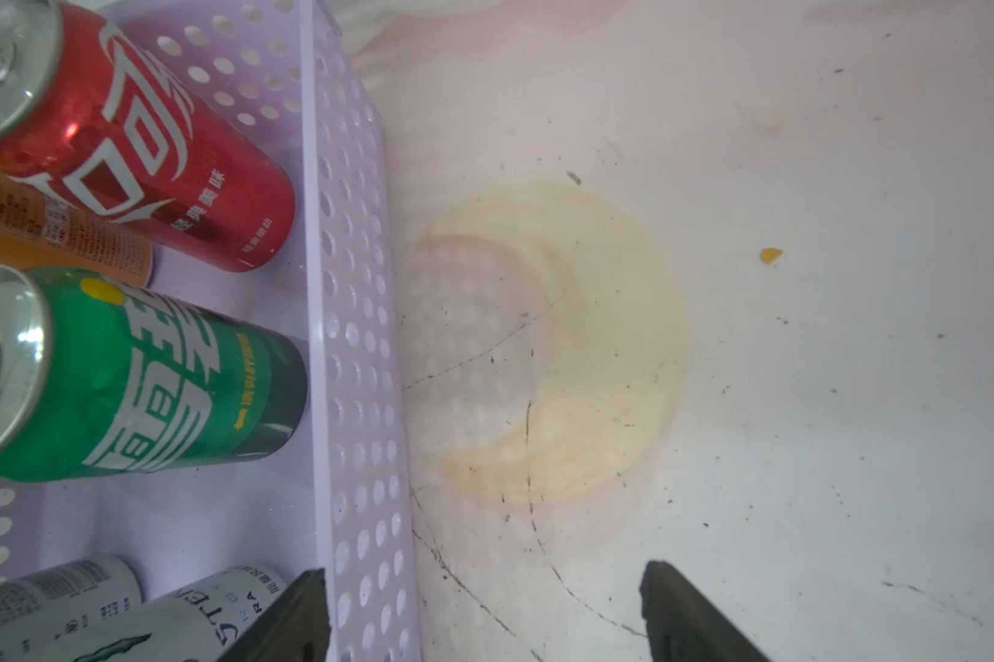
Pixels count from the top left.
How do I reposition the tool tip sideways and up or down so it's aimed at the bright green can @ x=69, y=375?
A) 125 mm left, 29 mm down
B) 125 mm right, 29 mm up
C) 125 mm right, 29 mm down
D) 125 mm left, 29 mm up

D

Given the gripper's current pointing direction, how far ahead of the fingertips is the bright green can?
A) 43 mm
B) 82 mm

A

